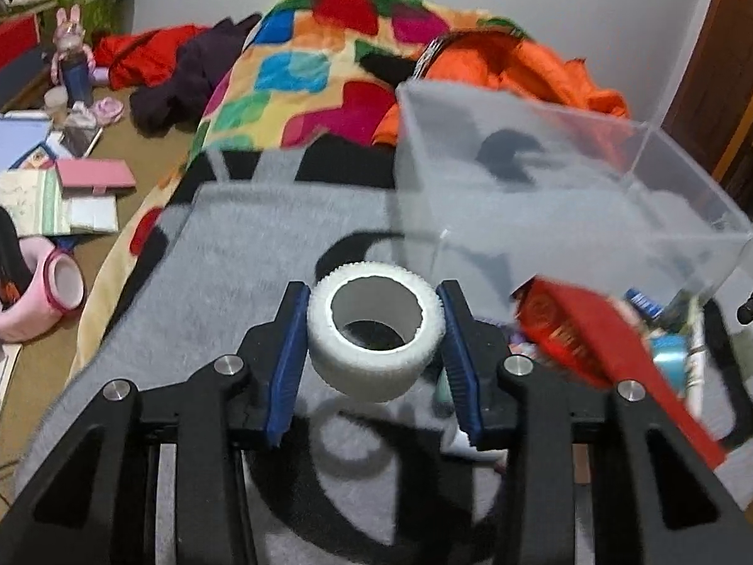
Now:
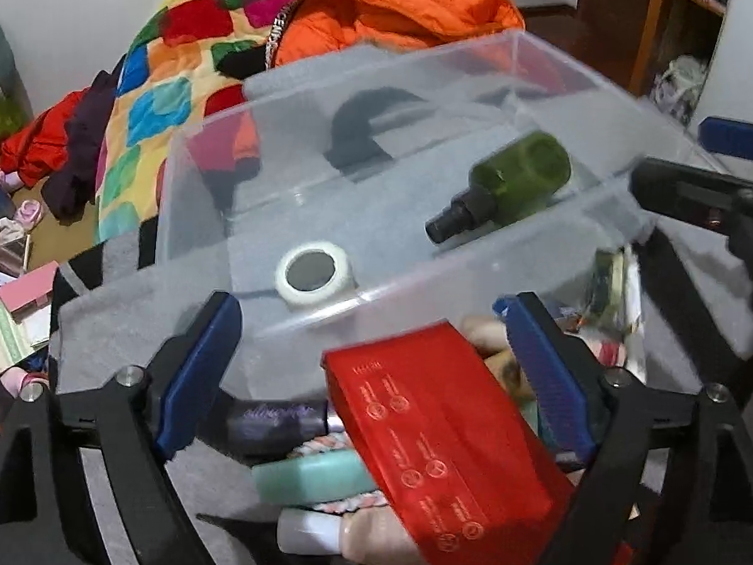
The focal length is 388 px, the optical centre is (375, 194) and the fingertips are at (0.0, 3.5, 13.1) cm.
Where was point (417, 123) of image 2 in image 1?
[553, 168]
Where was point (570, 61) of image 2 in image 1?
[690, 162]
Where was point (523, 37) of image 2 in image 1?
[654, 131]
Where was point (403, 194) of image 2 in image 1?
[550, 211]
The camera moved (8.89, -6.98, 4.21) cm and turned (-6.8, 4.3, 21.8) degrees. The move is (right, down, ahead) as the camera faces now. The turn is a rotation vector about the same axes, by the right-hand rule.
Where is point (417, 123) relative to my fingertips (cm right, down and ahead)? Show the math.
Match in image 1: (553, 168)
Lens distortion: too large to triangulate
Depth ≈ 28.0 cm
Right of the camera = (x - centre x) * depth / focal length = (417 - 375) * 28.0 / 388 = 3.0 cm
Down from the camera = (y - centre y) * depth / focal length = (123 - 194) * 28.0 / 388 = -5.1 cm
Offset = (right, down, depth) - fingertips = (3.0, -5.1, 28.0) - (0.0, 3.5, 13.1) = (3.0, -8.6, 14.9) cm
Between the fingers? no
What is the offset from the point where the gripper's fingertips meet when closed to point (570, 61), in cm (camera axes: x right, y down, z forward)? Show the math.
Match in image 1: (690, 162)
Lens distortion: too large to triangulate
Depth ≈ 22.1 cm
Right of the camera ≈ 12.8 cm
Down from the camera ≈ -8.7 cm
Offset = (right, down, depth) - fingertips = (12.8, -8.7, 22.1) - (0.0, 3.5, 13.1) = (12.8, -12.2, 9.0) cm
Between the fingers? no
